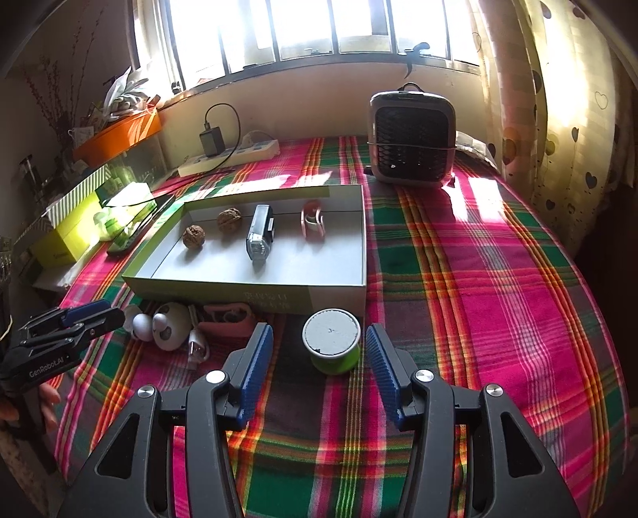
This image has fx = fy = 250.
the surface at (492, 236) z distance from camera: 22.5 cm.
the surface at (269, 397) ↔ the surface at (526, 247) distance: 29.7 cm.
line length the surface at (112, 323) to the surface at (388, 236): 27.7 cm.
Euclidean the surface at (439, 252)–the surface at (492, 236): 8.2 cm.
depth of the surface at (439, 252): 21.8 cm.
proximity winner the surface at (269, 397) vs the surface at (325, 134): The surface at (269, 397).
